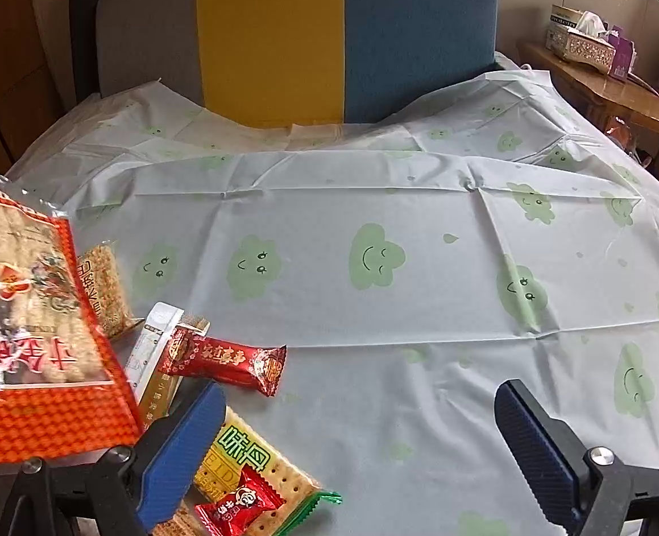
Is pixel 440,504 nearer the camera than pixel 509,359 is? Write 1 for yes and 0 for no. 1
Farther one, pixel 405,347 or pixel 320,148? pixel 320,148
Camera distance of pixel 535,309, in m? approximately 0.235m
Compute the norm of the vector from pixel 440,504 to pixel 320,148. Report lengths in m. approximately 0.679m
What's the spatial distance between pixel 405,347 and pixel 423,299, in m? approximately 0.043m
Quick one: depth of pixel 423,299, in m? approximately 0.251m
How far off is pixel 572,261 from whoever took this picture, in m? approximately 0.262m
